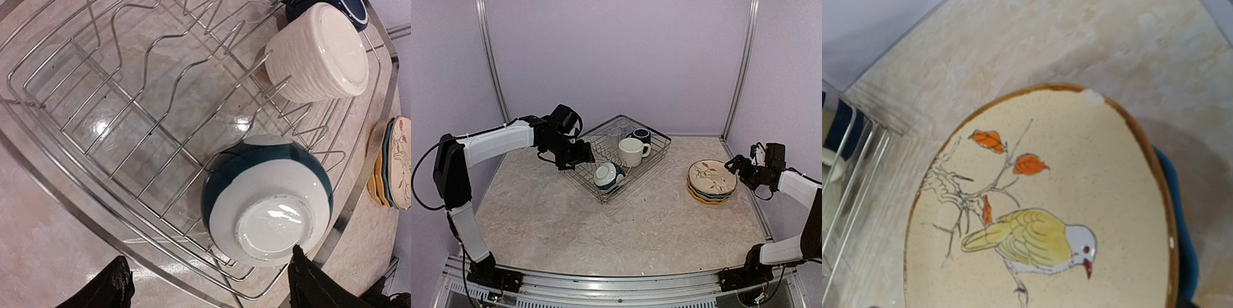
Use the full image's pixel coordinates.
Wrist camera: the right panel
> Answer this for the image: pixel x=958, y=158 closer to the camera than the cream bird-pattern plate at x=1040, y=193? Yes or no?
no
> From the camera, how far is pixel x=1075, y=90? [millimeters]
about 176 millimeters
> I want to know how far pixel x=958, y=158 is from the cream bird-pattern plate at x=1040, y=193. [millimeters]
about 79 millimeters
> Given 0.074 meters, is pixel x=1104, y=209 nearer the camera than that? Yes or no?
no
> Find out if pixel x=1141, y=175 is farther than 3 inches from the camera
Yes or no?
yes
